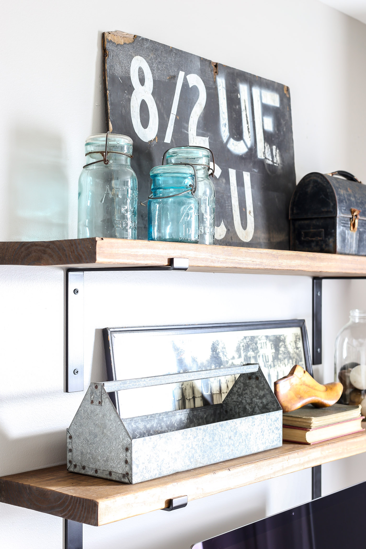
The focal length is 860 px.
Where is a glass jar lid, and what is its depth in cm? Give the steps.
Pixel: (107, 146)
Edges: (85, 150), (132, 143)
Span in the image = sqrt((132 - 85)^2 + (150 - 143)^2) = 48 px
Actual span: about 8.3 cm
Depth = focal length * actual span / span in the image = 860 * 8.3 / 48 = 148.7 cm
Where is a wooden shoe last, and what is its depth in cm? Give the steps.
Pixel: (304, 391)
Edges: (274, 388), (341, 393)
Span in the image = sqrt((341 - 274)^2 + (393 - 388)^2) = 67 px
Actual span: about 13.5 cm
Depth = focal length * actual span / span in the image = 860 * 13.5 / 67 = 173.3 cm
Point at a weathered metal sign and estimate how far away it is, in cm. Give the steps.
Pixel: (211, 122)
Edges: (104, 33), (289, 226)
Span in the image = sqrt((289 - 104)^2 + (226 - 33)^2) = 267 px
Actual span: about 54.6 cm
Depth = focal length * actual span / span in the image = 860 * 54.6 / 267 = 175.9 cm
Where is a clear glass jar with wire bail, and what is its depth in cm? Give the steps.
Pixel: (108, 189)
Edges: (107, 237), (108, 132)
Span in the image = sqrt((108 - 107)^2 + (237 - 132)^2) = 105 px
Actual span: about 18.0 cm
Depth = focal length * actual span / span in the image = 860 * 18.0 / 105 = 147.4 cm
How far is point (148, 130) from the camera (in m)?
1.626
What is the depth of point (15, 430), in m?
1.453
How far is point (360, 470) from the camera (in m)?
2.222
